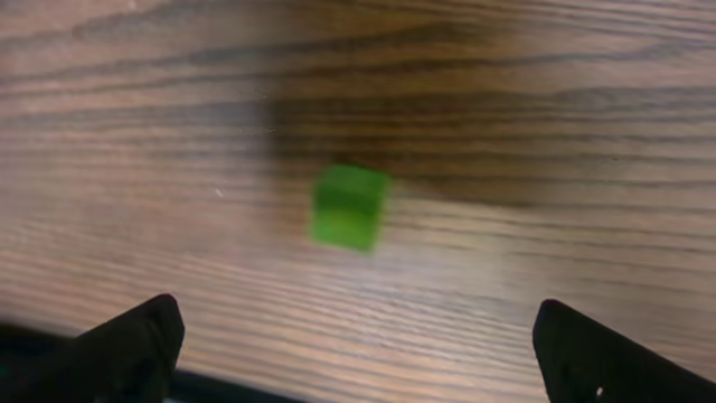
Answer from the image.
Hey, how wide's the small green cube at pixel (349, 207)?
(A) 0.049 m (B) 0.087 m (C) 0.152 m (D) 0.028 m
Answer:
(D) 0.028 m
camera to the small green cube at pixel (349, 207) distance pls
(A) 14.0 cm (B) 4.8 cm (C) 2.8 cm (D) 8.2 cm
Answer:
(A) 14.0 cm
